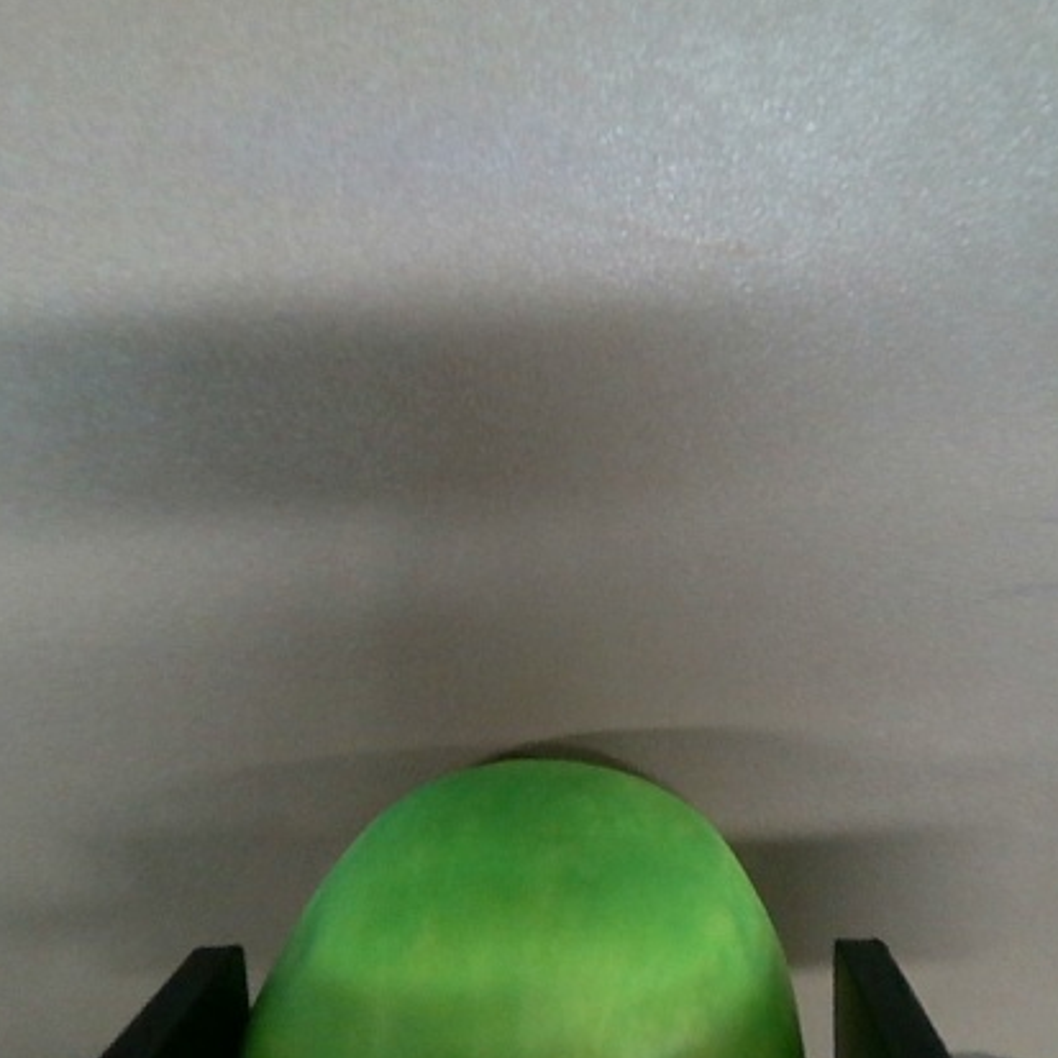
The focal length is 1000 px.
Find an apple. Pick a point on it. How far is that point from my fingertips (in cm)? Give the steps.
Where the fingertips would meet: pixel (542, 961), depth ≈ 16.4 cm
Apple: pixel (526, 1008), depth ≈ 11.3 cm
Ahead = object depth - fingertip depth = 11.3 - 16.4 = -5.1 cm
Right of the fingertips ≈ 0.1 cm
Down from the fingertips ≈ -1.3 cm
Straight-line distance = √(ahead² + right² + down²) = √((-5.1)² + 0.1² + (-1.3)²) = 5.3 cm
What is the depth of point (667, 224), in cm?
13.8
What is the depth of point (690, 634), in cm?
15.7
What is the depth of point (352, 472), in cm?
14.9
